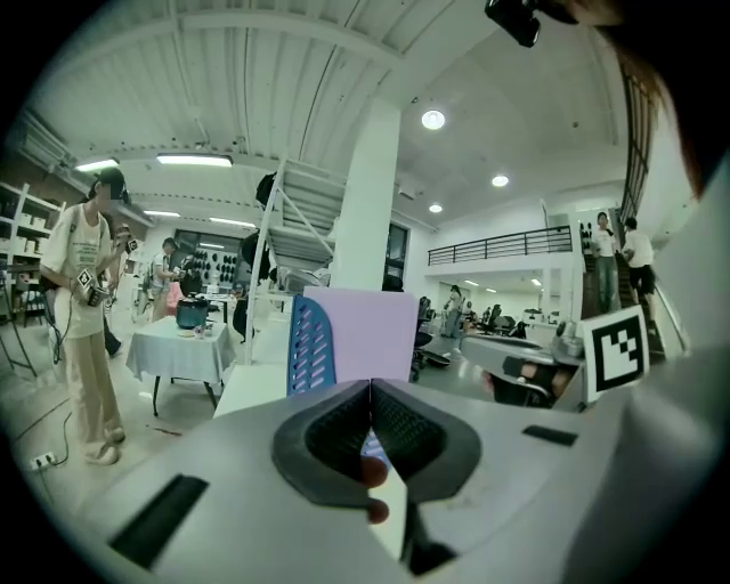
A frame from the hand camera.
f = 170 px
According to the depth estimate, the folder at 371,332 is 27.4 centimetres from the camera.
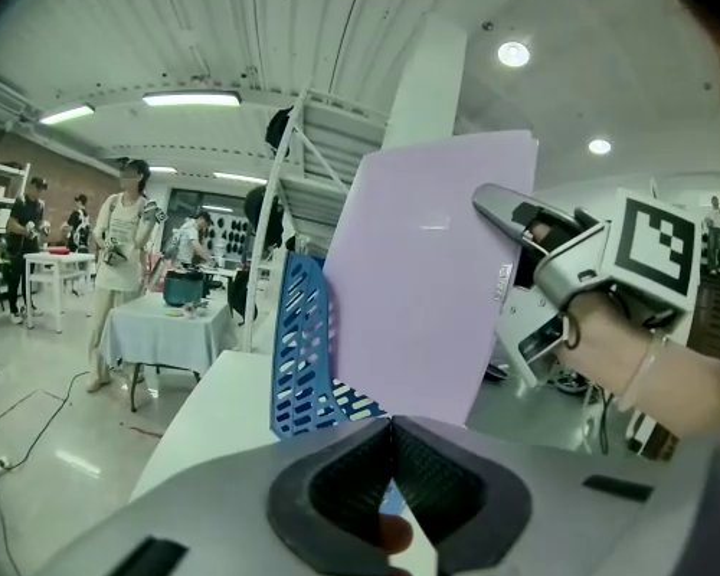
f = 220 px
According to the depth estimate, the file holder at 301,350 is 28.5 centimetres from the camera.
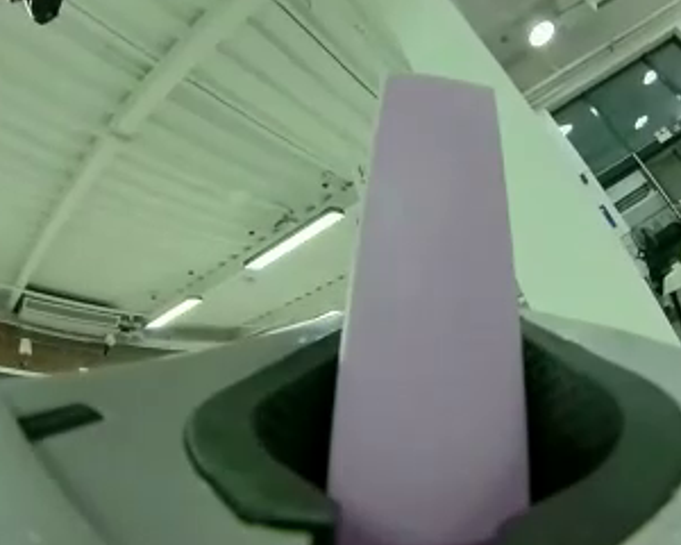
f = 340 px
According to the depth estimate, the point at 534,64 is 499.2 centimetres from the camera.
